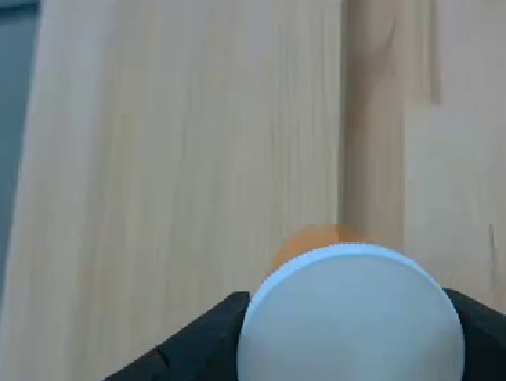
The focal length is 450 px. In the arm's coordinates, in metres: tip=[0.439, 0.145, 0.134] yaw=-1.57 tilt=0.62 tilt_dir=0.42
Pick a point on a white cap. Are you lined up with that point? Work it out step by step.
White cap: pixel (351, 353)
Spot straight below the gripper: (340, 312)
Gap right in the image ≈ 0.006 m
Gap up in the image ≈ -0.008 m
Image right, in the arm's axes = (cos(yaw), sin(yaw)) = (cos(-1.57), sin(-1.57)) = (0.001, -1.000)
Image up, in the arm's axes = (-sin(yaw), cos(yaw)) = (1.000, 0.001)
Move = gap right × image right + gap up × image up = 0.006 × (0.001, -1.000) + (-0.008) × (1.000, 0.001) = (-0.008, -0.006) m
Target = tip + move = (0.439, 0.145) + (-0.008, -0.006) = (0.431, 0.139) m
Length of the move = √((-0.008)² + (-0.006)²) = 0.010 m
Lined up (within 0.02 m)? 0.010 < 0.02, so yes
